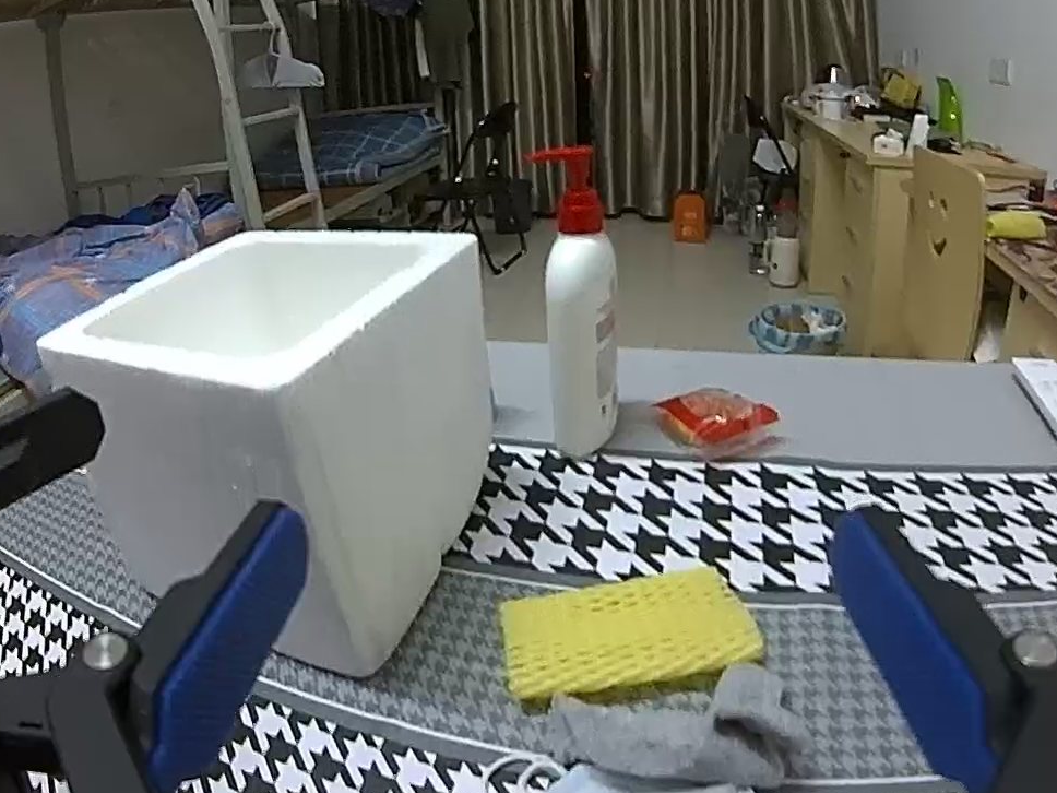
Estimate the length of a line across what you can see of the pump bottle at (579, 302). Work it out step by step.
Actual size ≈ 19.5 cm
Edges: (566, 147), (593, 451)
Size in pixels = √((593 − 566)² + (451 − 147)²) = 305 px
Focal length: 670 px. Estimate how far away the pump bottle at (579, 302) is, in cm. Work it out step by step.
Depth = focal length × actual size / size in pixels = 670 × 19.5 / 305 = 42.8 cm
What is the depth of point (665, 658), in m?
0.26
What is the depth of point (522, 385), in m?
0.54
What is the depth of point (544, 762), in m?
0.22
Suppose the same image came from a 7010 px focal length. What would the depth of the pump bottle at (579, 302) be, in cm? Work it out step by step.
Depth = focal length × actual size / size in pixels = 7010 × 19.5 / 305 = 448.2 cm
